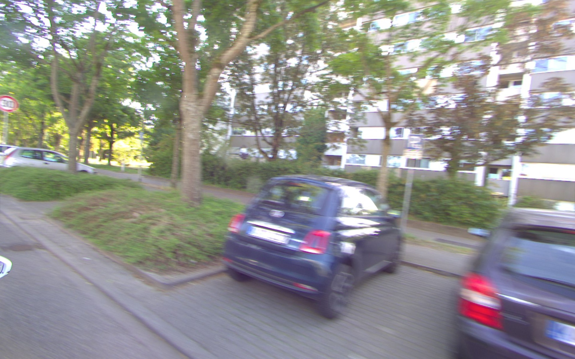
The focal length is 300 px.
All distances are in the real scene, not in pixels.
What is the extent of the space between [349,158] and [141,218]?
31498mm

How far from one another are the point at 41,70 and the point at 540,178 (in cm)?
3384

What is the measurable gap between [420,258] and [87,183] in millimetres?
10187

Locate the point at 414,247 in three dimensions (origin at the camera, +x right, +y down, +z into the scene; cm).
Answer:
(304, 140, 713)

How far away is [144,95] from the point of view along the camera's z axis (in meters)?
14.2

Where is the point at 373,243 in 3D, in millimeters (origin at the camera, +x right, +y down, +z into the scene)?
(1109, 701, 3870)

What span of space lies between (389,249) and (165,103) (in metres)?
12.2

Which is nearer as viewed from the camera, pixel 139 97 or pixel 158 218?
pixel 158 218

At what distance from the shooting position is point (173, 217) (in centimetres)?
526

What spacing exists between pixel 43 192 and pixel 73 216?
3964mm

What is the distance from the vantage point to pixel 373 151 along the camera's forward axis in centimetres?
3239

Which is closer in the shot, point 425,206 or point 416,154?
point 416,154

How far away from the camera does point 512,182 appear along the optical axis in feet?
85.4

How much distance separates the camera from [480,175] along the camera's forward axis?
26.3 m

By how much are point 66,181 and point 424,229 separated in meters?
12.1

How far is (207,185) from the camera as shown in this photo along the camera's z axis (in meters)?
18.4

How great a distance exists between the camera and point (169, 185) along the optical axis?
17707 millimetres

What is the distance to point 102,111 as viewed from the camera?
2193 centimetres

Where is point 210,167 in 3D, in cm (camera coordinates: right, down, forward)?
(-512, -126, 1922)

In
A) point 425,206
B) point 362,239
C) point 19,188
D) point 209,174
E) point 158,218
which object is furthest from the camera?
point 209,174

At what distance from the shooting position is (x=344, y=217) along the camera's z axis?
3380 millimetres

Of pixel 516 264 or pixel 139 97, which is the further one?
pixel 139 97

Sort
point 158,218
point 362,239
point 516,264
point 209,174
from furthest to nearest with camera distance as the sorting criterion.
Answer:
point 209,174
point 158,218
point 362,239
point 516,264
